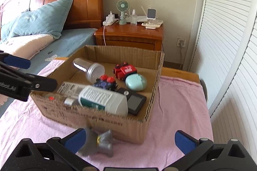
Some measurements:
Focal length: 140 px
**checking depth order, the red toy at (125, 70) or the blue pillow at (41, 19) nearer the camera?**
red toy

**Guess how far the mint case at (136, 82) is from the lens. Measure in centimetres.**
32.3

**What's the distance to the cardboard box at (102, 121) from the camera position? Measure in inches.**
8.7

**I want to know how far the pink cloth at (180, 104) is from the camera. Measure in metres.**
0.324

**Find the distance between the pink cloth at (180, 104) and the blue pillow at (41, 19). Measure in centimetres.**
116.3

